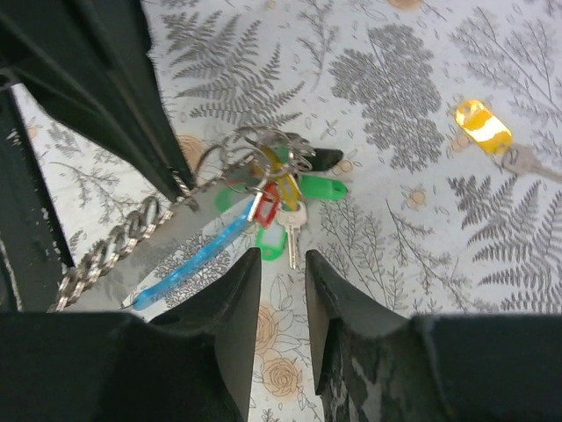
The yellow tag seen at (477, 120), as compared with the silver key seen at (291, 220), is found further to the right in the image.
For the silver key versus the yellow tag in the camera frame, the vertical direction is down.
